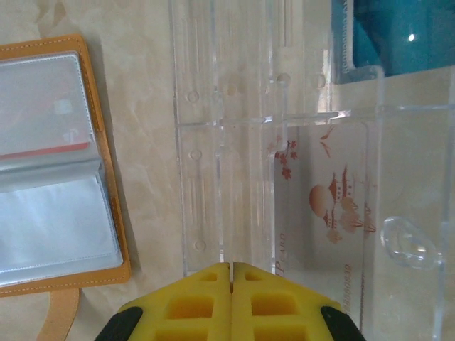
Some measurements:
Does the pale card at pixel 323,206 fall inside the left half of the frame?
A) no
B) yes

A) no

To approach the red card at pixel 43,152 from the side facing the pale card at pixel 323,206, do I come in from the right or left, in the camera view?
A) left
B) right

B) right

